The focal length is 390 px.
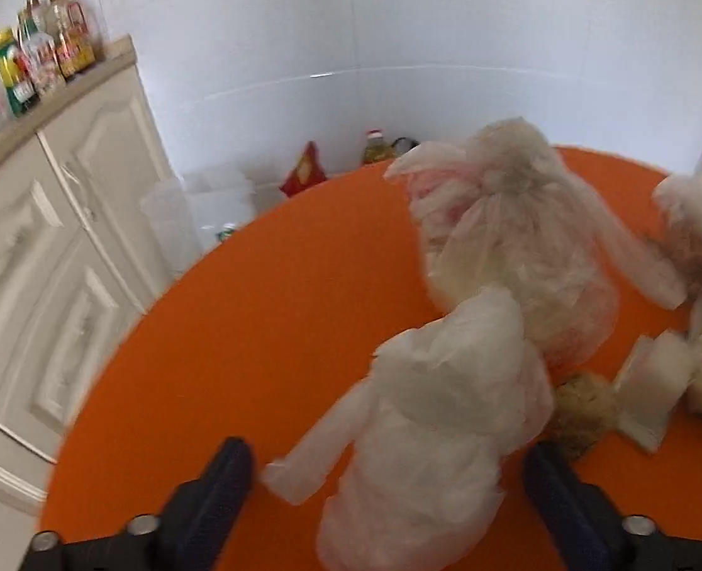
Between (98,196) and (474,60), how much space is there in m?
0.914

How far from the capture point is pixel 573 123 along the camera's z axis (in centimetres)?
95.5

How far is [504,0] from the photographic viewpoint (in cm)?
71.5

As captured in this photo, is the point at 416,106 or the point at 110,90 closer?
the point at 110,90

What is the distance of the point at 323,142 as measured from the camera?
1.023 meters

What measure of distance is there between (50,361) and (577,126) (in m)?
1.377

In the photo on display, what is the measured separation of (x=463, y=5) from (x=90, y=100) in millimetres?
844

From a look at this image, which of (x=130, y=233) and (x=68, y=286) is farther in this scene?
(x=130, y=233)

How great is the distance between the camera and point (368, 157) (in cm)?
103.7

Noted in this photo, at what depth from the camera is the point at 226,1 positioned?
71.1 cm

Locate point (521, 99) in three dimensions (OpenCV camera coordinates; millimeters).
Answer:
(452, -520, 918)

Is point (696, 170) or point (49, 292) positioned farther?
point (696, 170)

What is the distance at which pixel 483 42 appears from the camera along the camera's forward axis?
31.79 inches

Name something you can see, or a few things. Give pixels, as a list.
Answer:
- knotted white plastic bag (424, 466)
- larger translucent bag (518, 252)

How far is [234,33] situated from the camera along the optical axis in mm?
777

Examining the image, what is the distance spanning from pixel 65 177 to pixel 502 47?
100.6 centimetres

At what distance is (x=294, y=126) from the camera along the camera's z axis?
0.985 meters

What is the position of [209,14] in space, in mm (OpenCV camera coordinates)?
(-349, -650, 728)
